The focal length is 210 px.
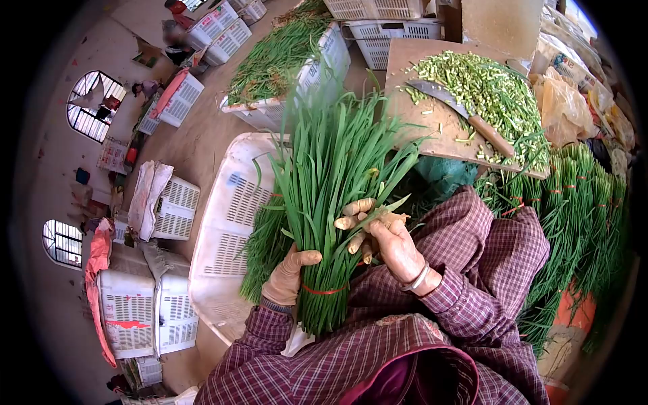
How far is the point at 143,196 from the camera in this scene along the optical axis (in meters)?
0.956

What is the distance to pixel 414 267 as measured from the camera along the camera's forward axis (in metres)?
0.231

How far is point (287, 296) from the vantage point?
333 millimetres

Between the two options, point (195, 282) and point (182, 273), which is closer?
point (195, 282)

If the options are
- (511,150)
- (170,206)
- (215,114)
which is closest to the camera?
(511,150)

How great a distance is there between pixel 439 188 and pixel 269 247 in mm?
585

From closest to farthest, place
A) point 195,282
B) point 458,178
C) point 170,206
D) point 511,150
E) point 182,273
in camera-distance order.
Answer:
point 511,150, point 458,178, point 195,282, point 182,273, point 170,206

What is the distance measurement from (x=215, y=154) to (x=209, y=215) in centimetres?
83.4

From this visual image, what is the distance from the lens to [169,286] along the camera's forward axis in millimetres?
782

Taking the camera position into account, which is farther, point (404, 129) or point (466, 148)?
point (404, 129)

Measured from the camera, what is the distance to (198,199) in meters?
1.222

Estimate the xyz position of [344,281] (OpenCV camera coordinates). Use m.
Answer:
(0.025, 0.127, 0.325)

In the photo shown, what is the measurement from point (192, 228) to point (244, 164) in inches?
32.36

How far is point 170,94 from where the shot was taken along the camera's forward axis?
5.087 ft

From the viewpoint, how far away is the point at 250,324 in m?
0.320

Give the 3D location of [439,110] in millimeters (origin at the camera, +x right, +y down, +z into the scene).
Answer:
(249, -210, 387)

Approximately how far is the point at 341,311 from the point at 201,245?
0.560 meters

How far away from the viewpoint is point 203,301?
0.614 metres

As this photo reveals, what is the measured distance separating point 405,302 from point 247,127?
131.0cm

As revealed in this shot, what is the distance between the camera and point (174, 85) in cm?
155.5

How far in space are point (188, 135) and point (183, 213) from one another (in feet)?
3.440

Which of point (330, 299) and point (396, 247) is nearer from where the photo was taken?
point (396, 247)

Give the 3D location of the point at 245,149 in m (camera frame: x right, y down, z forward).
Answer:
(-0.322, -0.206, 0.729)
